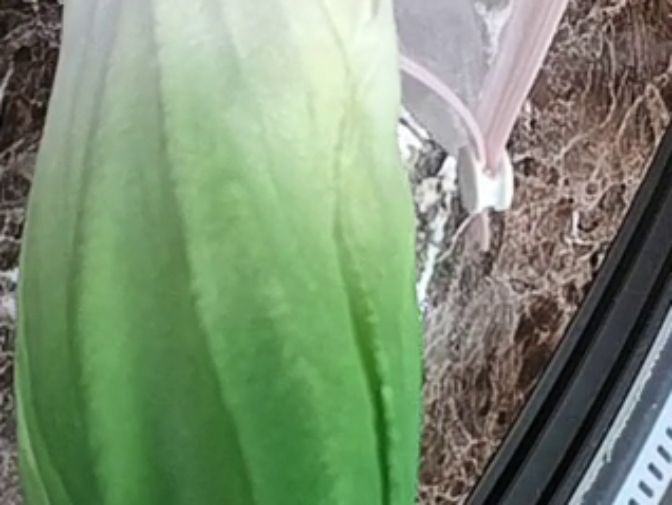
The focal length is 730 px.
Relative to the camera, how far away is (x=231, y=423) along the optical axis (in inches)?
2.27

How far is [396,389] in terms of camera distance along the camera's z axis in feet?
0.210

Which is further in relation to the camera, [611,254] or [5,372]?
[611,254]

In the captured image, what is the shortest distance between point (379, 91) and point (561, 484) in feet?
0.960

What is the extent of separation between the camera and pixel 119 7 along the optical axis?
0.235ft

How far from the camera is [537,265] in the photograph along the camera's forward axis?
0.306 meters

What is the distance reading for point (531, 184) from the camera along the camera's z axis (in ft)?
0.998

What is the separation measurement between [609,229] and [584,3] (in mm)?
108

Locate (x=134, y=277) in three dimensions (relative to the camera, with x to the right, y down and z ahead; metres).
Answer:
(-0.018, 0.002, 0.063)

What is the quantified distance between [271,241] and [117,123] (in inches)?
0.78

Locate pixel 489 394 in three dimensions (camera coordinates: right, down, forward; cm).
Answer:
(6.5, 5.9, 29.6)

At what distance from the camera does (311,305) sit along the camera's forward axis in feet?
0.201

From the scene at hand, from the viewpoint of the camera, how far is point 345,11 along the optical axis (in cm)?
7.6

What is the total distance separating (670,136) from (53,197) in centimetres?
35.1

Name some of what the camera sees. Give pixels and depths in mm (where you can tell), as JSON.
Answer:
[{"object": "zip-top bag", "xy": [495, 9]}, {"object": "bok choy", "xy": [231, 305], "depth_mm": 60}]

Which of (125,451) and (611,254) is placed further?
(611,254)

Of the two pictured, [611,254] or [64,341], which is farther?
[611,254]

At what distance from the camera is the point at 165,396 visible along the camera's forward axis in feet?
0.197
